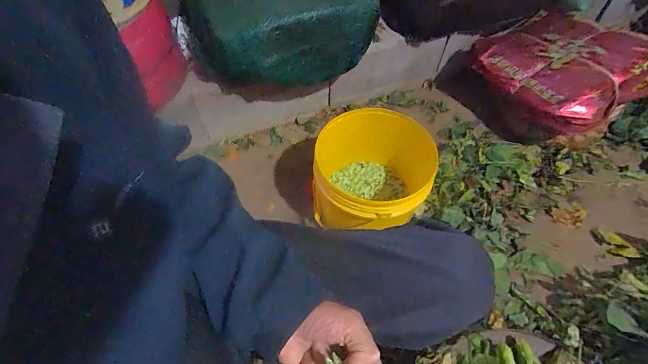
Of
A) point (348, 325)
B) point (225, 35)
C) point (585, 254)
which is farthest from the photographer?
point (225, 35)

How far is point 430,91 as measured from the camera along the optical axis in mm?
1148

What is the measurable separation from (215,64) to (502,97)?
868 mm

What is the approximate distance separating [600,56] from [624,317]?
0.66m

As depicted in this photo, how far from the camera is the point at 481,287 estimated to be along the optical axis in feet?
1.24

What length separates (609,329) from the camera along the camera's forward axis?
0.65 meters

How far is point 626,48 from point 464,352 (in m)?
0.98

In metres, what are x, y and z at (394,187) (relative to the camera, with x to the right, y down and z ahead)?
(0.185, 0.014, 0.907)

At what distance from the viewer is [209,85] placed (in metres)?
1.06

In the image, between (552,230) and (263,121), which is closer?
(552,230)

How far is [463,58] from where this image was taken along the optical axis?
1.03m

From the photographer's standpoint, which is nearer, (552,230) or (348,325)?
(348,325)

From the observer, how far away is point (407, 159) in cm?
86.6

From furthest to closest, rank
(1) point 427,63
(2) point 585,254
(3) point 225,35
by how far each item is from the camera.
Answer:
(1) point 427,63
(3) point 225,35
(2) point 585,254

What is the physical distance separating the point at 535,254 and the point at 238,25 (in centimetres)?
98.4

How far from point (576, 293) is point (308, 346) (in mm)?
734

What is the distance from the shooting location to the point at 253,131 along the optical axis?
112.0cm

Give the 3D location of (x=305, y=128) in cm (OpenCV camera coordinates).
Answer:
(-6.1, -17.6, 112.8)

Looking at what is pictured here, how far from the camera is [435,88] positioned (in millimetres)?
1162

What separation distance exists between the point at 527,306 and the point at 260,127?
0.89 metres

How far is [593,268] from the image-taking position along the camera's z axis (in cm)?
84.5

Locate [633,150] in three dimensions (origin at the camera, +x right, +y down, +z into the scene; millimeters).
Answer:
(920, -94, 1019)

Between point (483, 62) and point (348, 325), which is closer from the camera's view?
point (348, 325)
